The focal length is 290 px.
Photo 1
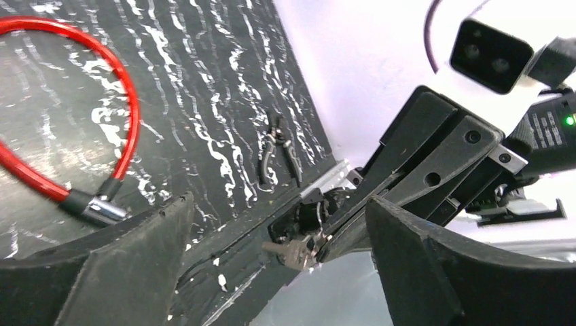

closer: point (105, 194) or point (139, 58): point (105, 194)
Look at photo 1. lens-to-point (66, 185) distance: 31.6 centimetres
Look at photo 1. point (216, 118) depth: 50.6 centimetres
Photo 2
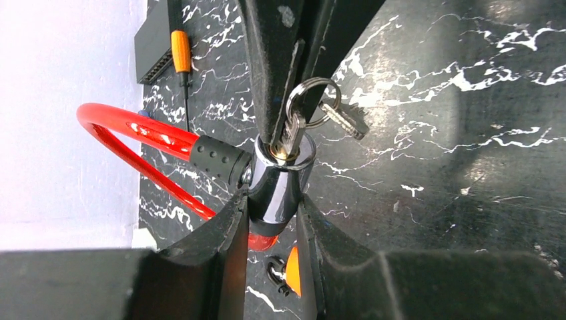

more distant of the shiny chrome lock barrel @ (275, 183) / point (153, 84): point (153, 84)
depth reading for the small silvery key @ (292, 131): 9.7 centimetres
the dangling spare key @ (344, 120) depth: 9.5 centimetres
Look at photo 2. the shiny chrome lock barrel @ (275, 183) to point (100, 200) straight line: 59.2 centimetres
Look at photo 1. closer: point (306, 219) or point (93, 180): point (93, 180)
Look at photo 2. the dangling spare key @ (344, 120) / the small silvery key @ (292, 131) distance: 1.8 centimetres
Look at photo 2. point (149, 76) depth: 54.1 centimetres
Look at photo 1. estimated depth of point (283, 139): 62.8 centimetres
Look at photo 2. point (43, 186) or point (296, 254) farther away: point (43, 186)
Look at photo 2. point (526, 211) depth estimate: 16.9 centimetres
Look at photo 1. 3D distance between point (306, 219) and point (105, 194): 35.9 centimetres
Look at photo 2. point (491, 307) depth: 3.0 centimetres
